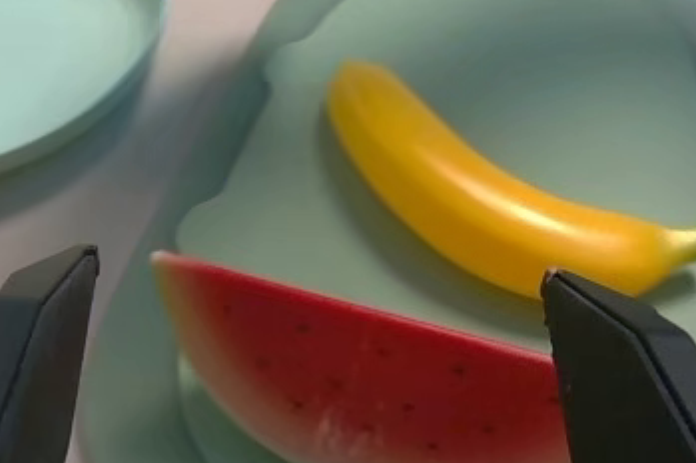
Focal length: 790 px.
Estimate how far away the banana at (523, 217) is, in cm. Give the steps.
Physical size ≈ 12.3 cm
Endpoints: (331, 124), (658, 282)
Size in the image = √((658 - 331)² + (282 - 124)²) = 363 px
Distance = focal length × physical size / size in the image = 790 × 12.3 / 363 = 26.8 cm
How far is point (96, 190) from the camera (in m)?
0.309
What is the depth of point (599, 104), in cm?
30.9
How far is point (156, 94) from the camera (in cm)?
34.1
